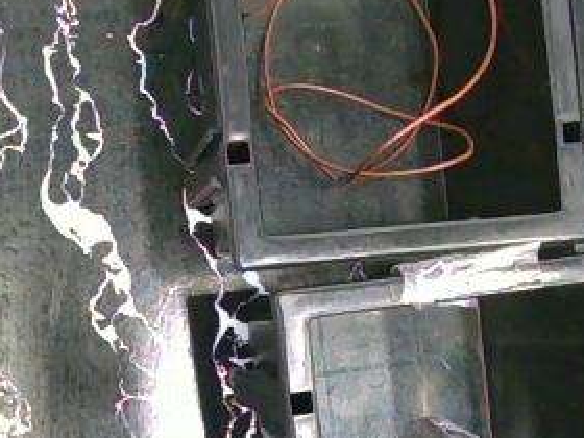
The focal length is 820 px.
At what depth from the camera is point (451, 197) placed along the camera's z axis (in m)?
0.341

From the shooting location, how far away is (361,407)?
33.0 centimetres

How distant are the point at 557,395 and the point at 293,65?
6.36 inches

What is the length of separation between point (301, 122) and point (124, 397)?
0.130 m

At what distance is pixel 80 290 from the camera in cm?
30.5

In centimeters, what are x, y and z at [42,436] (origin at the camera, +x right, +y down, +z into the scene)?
(-9.5, 8.3, 29.5)

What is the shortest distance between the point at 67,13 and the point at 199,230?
0.319 feet

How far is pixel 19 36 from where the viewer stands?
1.020ft

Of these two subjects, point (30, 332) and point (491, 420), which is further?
point (491, 420)

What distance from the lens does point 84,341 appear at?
303mm

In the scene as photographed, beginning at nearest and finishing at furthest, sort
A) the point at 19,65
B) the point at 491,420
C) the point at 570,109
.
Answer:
the point at 570,109 < the point at 19,65 < the point at 491,420

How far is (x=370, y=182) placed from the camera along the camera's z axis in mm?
338

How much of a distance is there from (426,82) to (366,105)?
2.8 centimetres

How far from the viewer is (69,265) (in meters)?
0.305

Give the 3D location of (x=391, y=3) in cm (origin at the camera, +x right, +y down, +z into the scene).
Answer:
(3.9, -8.7, 35.1)

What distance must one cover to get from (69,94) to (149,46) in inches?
1.44

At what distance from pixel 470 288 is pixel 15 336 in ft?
0.541

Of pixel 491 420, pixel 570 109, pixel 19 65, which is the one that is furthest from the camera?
pixel 491 420

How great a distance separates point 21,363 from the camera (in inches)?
11.64

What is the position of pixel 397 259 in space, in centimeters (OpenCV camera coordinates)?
(3.2, 1.3, 26.1)

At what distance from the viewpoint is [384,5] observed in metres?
0.350

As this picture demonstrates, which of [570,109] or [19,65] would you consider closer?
[570,109]

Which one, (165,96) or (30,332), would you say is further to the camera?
(165,96)
